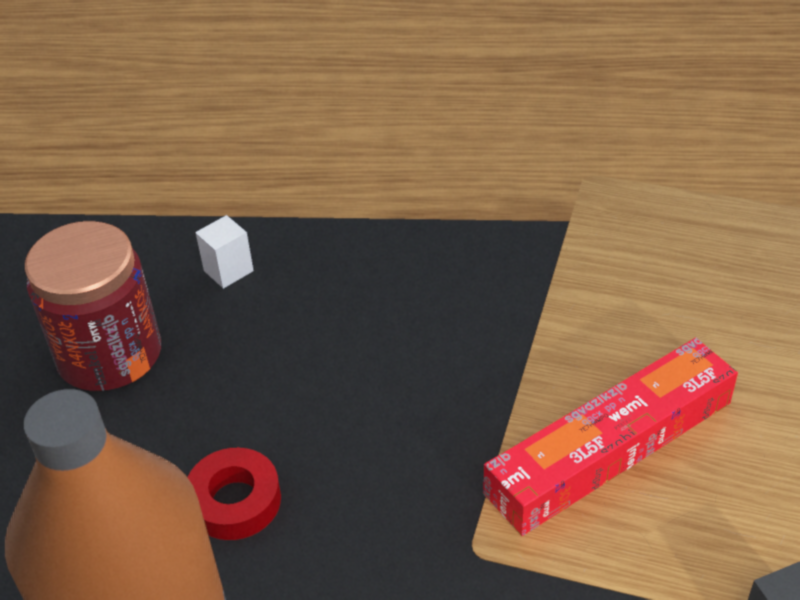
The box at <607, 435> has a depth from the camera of 80.9 centimetres.
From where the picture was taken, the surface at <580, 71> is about 257.5 centimetres away.
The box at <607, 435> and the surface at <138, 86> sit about 200.9 centimetres from each other.
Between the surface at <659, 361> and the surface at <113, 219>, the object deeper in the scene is the surface at <113, 219>.
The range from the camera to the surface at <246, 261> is 97.9 centimetres.
